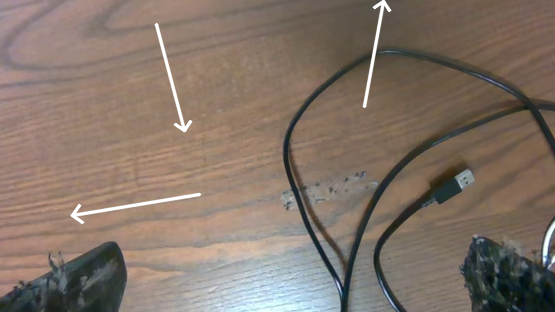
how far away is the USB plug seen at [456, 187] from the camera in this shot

About 25.8 cm

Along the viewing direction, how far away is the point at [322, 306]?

About 27.7 cm

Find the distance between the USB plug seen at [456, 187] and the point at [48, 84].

About 38.8 cm

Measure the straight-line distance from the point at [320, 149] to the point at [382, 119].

About 5.7 cm

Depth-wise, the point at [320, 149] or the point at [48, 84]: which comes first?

The point at [320, 149]

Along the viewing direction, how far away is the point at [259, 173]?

About 29.6 cm

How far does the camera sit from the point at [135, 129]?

About 32.0 cm

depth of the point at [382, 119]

About 28.0 cm

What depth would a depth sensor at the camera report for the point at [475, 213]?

About 26.1 cm

